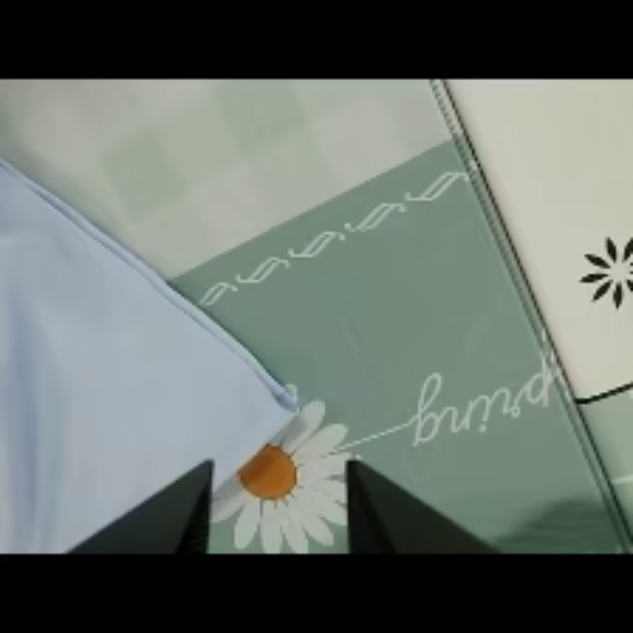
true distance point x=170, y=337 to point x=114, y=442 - 90mm
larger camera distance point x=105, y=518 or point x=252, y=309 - Point x=105, y=518
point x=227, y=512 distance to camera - 431mm
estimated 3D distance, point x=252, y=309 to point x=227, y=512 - 141mm
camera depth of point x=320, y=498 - 410mm
